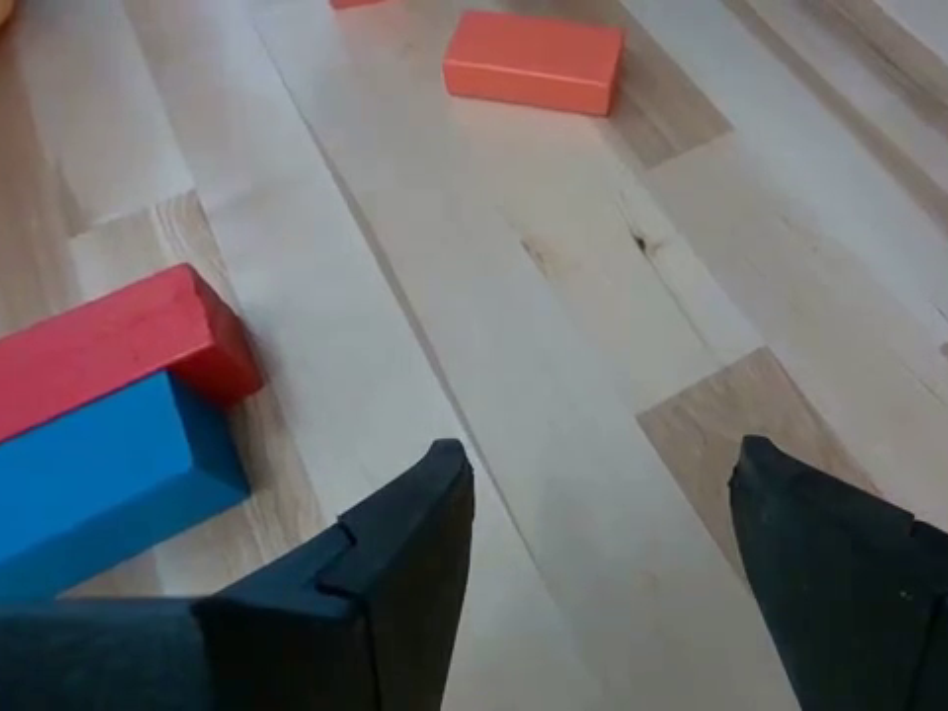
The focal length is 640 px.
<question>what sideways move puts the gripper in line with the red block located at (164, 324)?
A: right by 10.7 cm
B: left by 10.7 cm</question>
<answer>B</answer>
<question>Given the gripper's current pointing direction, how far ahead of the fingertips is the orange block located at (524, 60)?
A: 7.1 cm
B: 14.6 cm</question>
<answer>B</answer>
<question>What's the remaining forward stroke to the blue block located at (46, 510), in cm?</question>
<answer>2.6 cm</answer>
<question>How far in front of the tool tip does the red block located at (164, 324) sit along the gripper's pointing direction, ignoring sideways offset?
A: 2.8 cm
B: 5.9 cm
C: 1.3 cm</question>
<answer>B</answer>
